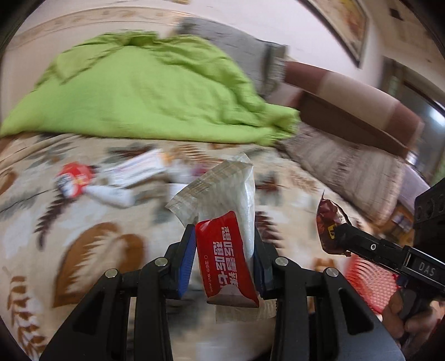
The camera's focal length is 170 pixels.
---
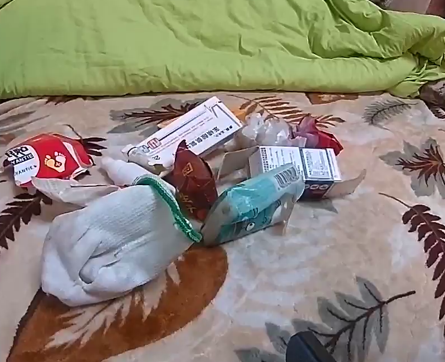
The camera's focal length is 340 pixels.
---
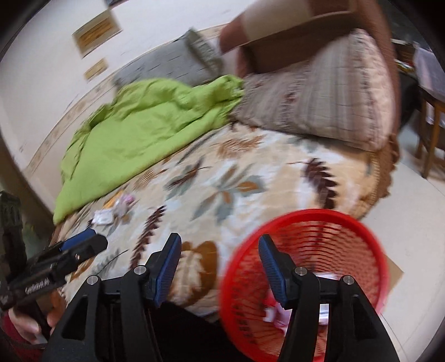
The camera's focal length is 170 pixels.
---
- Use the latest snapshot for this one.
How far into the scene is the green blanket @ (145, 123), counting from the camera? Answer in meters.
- Approx. 0.740 metres.
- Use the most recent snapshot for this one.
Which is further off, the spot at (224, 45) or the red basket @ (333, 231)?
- The spot at (224, 45).
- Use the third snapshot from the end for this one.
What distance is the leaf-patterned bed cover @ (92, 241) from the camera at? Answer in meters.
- Approx. 0.182 metres.
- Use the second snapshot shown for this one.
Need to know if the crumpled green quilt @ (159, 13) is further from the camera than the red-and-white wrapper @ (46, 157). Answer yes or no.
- Yes.
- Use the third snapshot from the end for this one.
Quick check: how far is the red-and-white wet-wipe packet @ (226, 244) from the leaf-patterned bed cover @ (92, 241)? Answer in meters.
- Approx. 0.213 metres.
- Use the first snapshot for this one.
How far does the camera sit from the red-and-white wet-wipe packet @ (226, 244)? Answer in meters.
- Approx. 0.094 metres.
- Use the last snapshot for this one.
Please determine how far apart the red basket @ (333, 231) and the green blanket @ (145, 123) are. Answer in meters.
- Approx. 0.859 metres.
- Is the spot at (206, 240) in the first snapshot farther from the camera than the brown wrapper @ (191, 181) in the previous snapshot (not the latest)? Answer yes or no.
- No.
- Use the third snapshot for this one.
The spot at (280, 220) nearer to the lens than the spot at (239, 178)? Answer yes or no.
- Yes.
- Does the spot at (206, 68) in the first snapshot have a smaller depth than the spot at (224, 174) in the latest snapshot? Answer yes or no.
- No.
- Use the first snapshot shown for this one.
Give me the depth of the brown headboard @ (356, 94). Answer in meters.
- Approx. 0.556 metres.
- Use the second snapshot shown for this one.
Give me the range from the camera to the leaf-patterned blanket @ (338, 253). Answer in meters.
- Approx. 0.259 metres.
